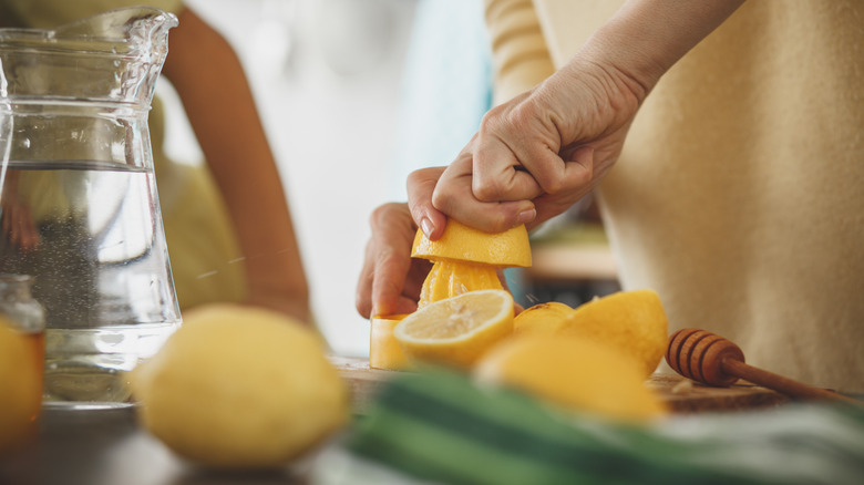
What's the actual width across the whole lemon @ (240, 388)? Approximately 2.3 in
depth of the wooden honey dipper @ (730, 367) Approximately 25.4 in
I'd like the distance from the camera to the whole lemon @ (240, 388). Approximately 17.3 in
